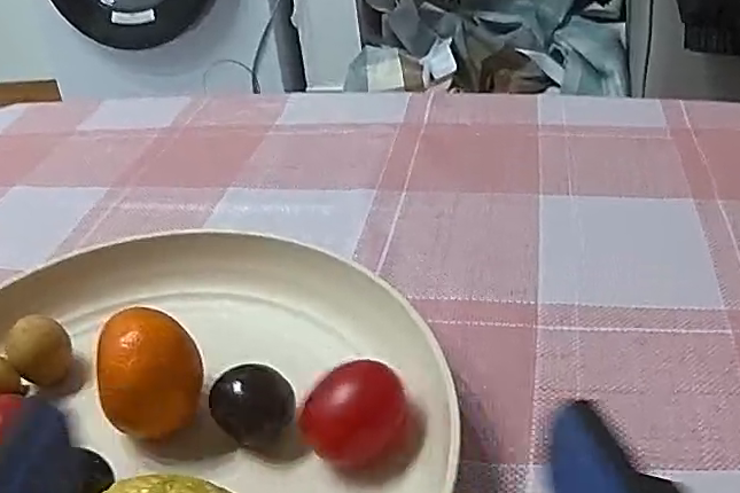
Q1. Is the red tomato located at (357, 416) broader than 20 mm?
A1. Yes.

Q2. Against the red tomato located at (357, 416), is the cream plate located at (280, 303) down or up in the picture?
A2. up

